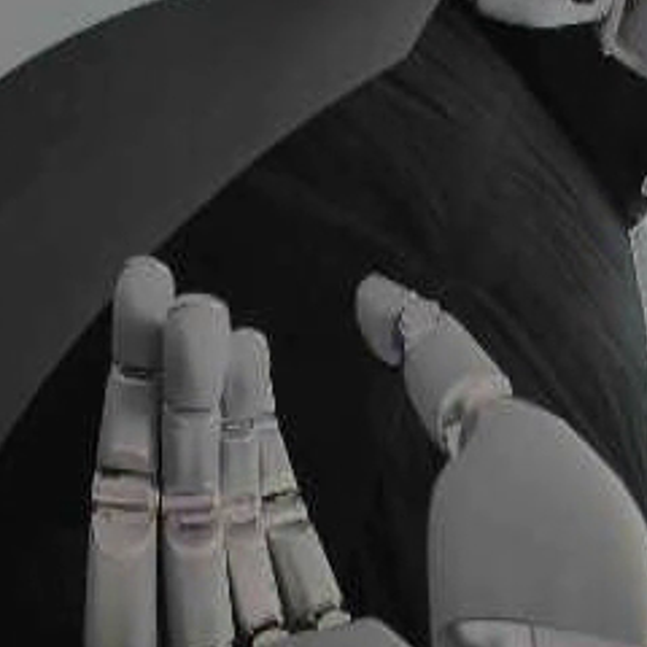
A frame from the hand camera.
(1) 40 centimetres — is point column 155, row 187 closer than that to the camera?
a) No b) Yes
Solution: b
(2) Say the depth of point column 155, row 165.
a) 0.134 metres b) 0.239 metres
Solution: b
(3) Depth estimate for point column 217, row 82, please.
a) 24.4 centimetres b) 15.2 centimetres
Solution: a
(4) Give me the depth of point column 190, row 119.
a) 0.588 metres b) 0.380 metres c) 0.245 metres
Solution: c
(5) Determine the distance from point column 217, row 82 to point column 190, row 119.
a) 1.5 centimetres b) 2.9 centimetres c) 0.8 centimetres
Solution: b
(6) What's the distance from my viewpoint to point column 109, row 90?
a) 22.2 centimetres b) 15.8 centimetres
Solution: b
